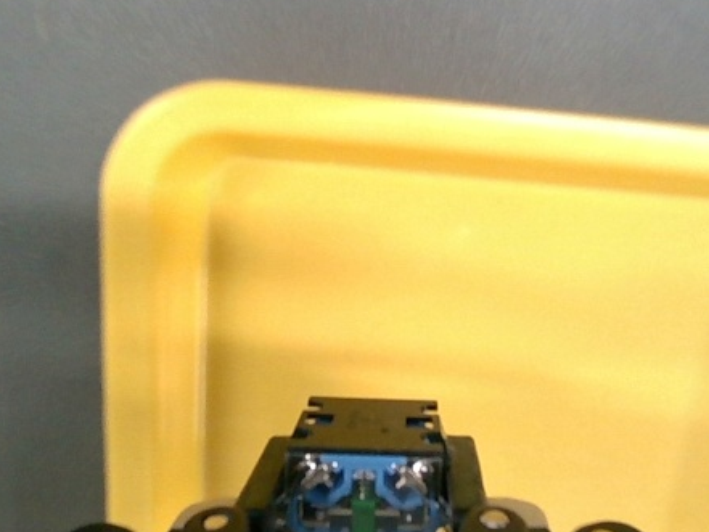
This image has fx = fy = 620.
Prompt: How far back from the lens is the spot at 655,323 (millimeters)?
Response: About 225 mm.

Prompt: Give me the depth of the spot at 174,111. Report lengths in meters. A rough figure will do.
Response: About 0.18 m.

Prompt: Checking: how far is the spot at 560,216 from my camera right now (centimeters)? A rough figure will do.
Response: About 22 cm.

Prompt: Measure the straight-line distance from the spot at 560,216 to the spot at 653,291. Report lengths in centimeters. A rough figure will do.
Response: About 5 cm.

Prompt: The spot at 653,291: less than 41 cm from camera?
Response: Yes.

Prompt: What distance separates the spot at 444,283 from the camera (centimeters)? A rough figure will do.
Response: About 22 cm.

